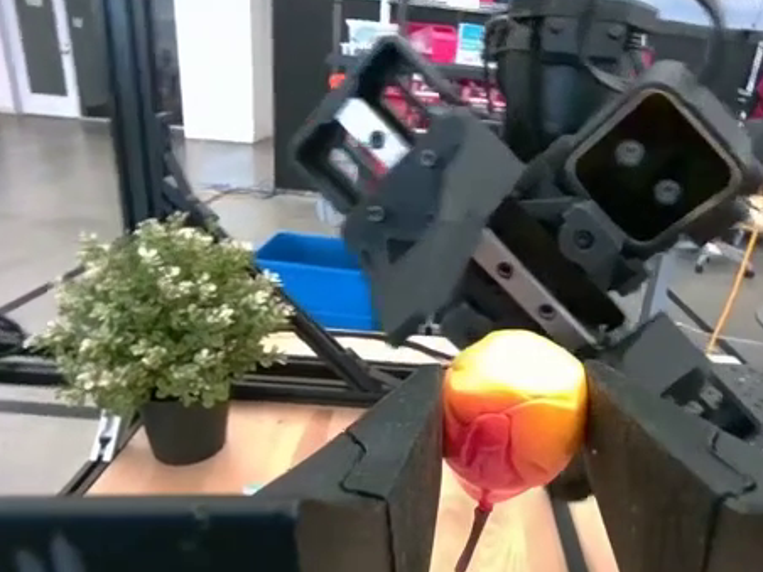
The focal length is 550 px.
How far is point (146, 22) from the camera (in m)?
0.468
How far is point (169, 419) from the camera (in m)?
0.462
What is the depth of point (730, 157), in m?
0.172
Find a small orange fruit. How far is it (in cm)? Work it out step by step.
Position in the image: (514, 405)
Opposite edges: (471, 345), (555, 477)
Apparent span = √((555 - 471)² + (477 - 345)²) = 156 px
Physical span ≈ 2.8 cm
Distance from the camera = focal length · physical span / apparent span = 550 · 2.8 / 156 = 9.9 cm
